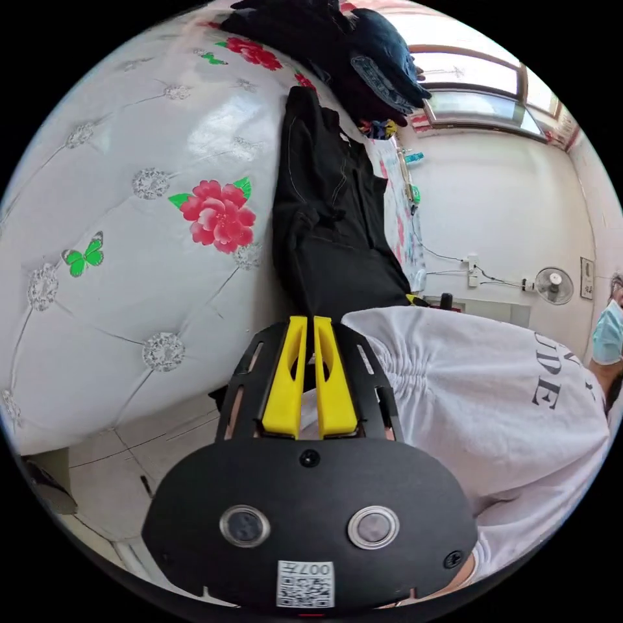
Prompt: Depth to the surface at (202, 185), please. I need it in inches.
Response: 5

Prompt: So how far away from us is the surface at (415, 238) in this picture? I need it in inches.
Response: 60

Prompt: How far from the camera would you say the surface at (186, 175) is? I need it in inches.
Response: 4

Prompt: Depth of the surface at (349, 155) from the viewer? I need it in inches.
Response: 13

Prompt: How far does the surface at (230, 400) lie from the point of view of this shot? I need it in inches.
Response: 3

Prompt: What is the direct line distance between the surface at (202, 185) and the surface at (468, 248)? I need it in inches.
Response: 80

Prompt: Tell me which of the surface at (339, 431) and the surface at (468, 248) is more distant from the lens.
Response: surface at (468, 248)

